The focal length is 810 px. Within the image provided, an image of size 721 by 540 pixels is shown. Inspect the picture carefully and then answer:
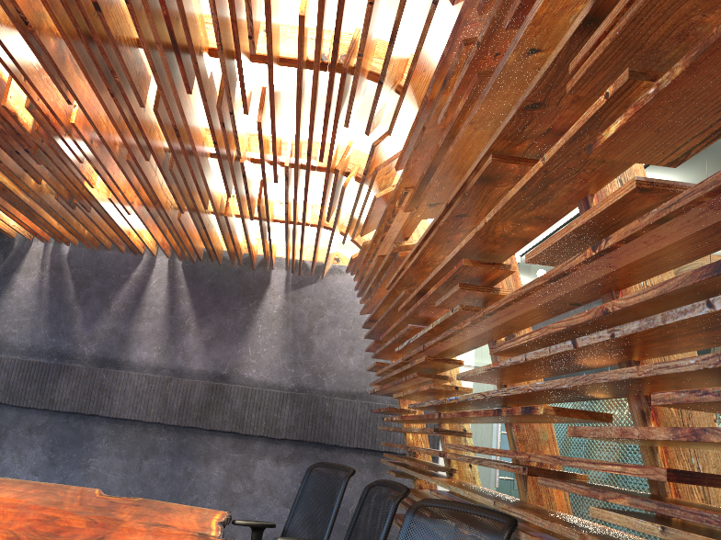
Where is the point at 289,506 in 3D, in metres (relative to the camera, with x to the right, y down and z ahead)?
(-0.70, 2.25, 8.19)

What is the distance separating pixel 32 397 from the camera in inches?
320

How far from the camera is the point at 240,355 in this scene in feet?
27.6

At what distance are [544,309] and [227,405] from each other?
6047mm

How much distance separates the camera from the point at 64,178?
229 inches

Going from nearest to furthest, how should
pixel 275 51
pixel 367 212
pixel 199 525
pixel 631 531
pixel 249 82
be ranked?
pixel 275 51 < pixel 249 82 < pixel 631 531 < pixel 199 525 < pixel 367 212

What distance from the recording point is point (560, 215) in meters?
2.56

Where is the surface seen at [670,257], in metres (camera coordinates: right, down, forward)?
(0.69, -0.03, 1.84)

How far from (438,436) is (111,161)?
4540mm

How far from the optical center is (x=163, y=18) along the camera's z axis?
3.31 m

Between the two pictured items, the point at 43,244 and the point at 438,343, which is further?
the point at 43,244

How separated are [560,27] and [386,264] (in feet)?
10.9

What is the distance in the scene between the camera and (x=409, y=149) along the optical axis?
389 cm

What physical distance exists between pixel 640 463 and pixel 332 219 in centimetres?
344

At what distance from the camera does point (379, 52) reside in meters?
3.81

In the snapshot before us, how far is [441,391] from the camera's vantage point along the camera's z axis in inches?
174

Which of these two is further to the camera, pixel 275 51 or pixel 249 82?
pixel 249 82

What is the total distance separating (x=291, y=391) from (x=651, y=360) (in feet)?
21.0

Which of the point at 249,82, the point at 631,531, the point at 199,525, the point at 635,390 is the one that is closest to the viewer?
the point at 635,390

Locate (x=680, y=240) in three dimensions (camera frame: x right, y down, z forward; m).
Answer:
(0.65, -0.06, 1.69)

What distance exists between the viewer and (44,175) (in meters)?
5.76

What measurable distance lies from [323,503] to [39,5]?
3.47m

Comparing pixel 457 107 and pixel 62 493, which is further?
pixel 62 493
